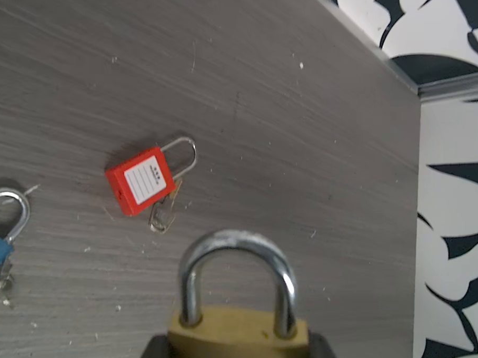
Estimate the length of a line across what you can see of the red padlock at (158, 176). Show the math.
Real span ≈ 4.0 cm
Edge pixels: (145, 151), (167, 194)
Span in the image = √((167 - 145)² + (194 - 151)²) = 48 px
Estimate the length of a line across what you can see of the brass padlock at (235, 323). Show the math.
Real span ≈ 3.5 cm
Edge pixels: (172, 317), (307, 331)
Span in the image = √((307 - 172)² + (331 - 317)²) = 136 px
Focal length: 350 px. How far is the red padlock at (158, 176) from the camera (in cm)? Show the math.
Distance from the camera = focal length · real span / span in the image = 350 · 4.0 / 48 = 29.2 cm
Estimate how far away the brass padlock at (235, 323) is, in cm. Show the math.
Distance from the camera = focal length · real span / span in the image = 350 · 3.5 / 136 = 9.0 cm
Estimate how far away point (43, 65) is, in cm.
26.6
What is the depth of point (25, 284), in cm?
24.7
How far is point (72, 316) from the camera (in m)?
0.266
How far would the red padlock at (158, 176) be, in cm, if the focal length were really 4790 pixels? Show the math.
Distance from the camera = focal length · real span / span in the image = 4790 · 4.0 / 48 = 399.2 cm
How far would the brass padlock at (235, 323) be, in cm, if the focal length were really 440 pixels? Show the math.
Distance from the camera = focal length · real span / span in the image = 440 · 3.5 / 136 = 11.3 cm
